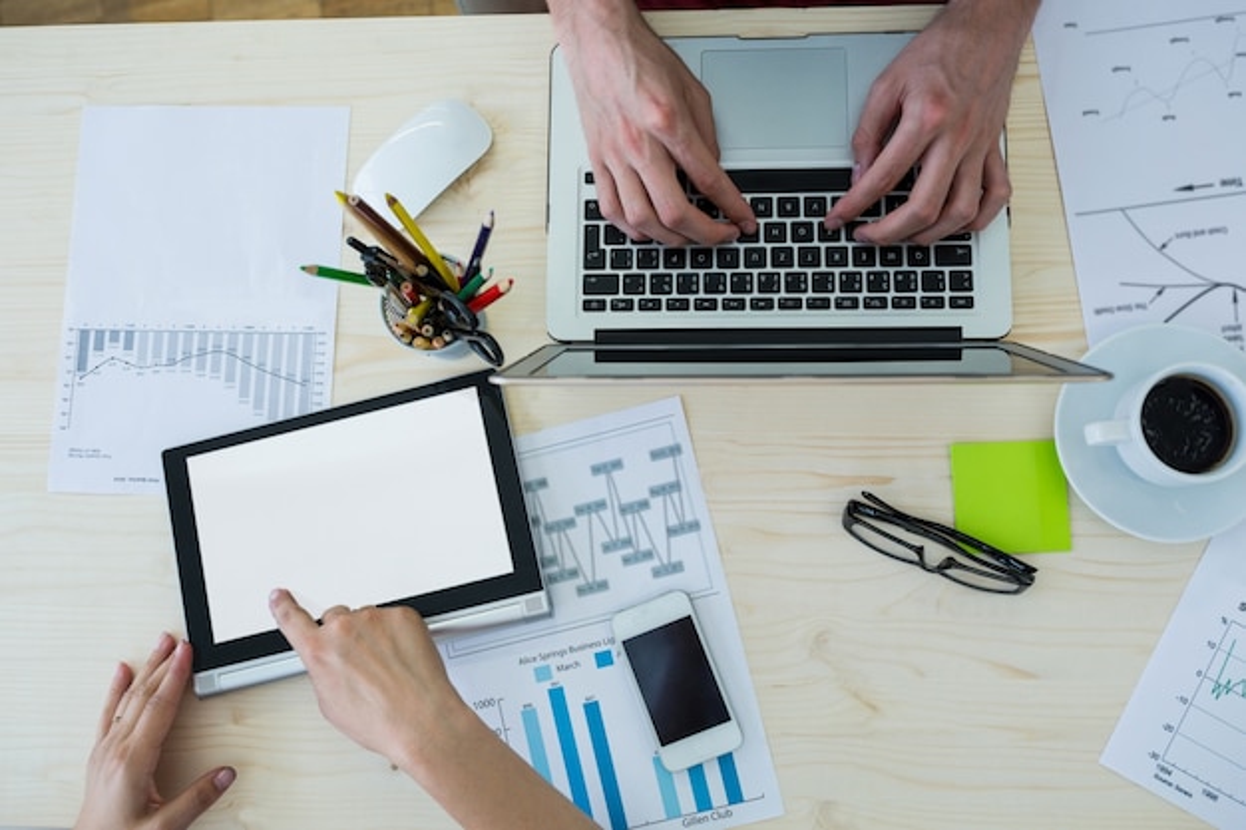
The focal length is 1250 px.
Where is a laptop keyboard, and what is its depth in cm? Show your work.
Pixel: (777, 257)
Endpoints: (586, 261), (972, 257)
Apparent size = sqrt((972 - 586)^2 + (261 - 257)^2) = 386 px
Physical size: about 26.5 cm
Distance = focal length * physical size / apparent size = 1250 * 26.5 / 386 = 85.8 cm
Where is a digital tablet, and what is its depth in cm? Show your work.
Pixel: (351, 522)
Endpoints: (180, 570), (518, 478)
Apparent size = sqrt((518 - 180)^2 + (570 - 478)^2) = 350 px
Physical size: about 24.6 cm
Distance = focal length * physical size / apparent size = 1250 * 24.6 / 350 = 87.9 cm
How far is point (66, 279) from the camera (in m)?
0.924
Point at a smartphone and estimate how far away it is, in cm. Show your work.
Pixel: (677, 681)
Endpoints: (647, 602), (707, 759)
Apparent size = sqrt((707 - 647)^2 + (759 - 602)^2) = 168 px
Physical size: about 11.5 cm
Distance = focal length * physical size / apparent size = 1250 * 11.5 / 168 = 85.6 cm
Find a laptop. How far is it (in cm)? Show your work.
Pixel: (787, 259)
Endpoints: (548, 223), (1103, 373)
Apparent size = sqrt((1103 - 548)^2 + (373 - 223)^2) = 575 px
Physical size: about 39.5 cm
Distance = focal length * physical size / apparent size = 1250 * 39.5 / 575 = 85.9 cm
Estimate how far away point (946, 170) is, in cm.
82.0
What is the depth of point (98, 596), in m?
0.895
